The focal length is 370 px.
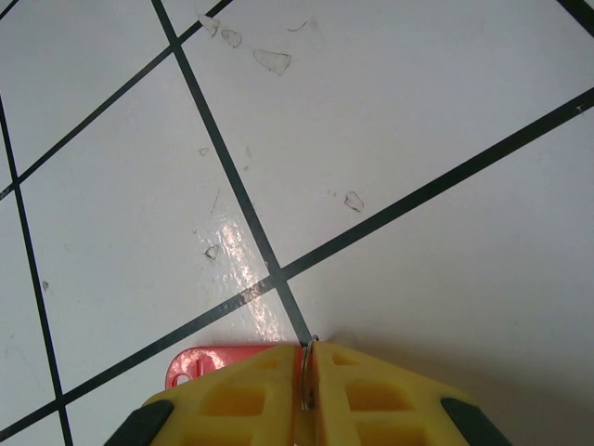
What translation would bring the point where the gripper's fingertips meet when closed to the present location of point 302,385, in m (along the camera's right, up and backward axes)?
(-0.001, -0.009, -0.007)

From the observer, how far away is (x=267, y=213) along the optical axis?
0.113 m

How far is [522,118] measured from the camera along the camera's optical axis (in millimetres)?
89

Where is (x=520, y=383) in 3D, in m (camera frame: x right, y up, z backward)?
(0.050, -0.035, -0.082)

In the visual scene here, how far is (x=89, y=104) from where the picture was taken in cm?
15.5

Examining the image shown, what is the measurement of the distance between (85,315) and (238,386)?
0.096 metres

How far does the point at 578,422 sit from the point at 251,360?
70 millimetres

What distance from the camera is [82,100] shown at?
158mm

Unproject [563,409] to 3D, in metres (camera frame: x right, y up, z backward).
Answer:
(0.057, -0.039, -0.078)

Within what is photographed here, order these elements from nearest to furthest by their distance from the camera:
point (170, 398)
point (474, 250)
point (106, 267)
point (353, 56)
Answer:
point (170, 398) < point (474, 250) < point (353, 56) < point (106, 267)

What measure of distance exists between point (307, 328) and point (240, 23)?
0.106 m

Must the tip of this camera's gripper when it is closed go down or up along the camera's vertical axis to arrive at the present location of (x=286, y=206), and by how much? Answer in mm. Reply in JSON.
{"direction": "up", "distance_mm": 40}

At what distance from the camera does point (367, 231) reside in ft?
0.330

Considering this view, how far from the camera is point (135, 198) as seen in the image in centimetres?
13.6

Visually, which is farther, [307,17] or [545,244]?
[307,17]

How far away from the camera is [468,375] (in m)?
0.086

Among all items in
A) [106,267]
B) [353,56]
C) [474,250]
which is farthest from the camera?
[106,267]

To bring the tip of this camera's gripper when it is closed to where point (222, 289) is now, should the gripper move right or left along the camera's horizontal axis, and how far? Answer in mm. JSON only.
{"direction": "left", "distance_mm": 26}

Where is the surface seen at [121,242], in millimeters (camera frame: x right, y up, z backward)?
(-65, -6, -136)

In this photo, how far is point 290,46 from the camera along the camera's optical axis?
0.119 meters

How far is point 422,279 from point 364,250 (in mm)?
17

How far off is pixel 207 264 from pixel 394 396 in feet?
0.235

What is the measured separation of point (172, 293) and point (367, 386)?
77 millimetres

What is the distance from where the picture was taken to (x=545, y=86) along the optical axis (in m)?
0.088

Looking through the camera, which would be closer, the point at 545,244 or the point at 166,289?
the point at 545,244

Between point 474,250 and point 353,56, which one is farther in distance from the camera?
point 353,56

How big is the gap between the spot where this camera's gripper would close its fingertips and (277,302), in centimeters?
2.1
